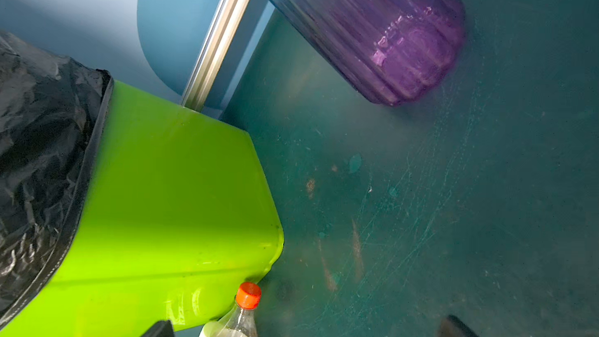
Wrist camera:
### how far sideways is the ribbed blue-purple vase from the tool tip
49 millimeters to the right

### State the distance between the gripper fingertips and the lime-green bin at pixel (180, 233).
212 millimeters

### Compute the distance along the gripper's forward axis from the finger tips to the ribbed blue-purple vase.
140 millimeters

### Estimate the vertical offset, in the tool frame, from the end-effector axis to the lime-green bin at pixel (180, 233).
84 millimeters down

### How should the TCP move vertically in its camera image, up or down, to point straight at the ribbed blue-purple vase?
up

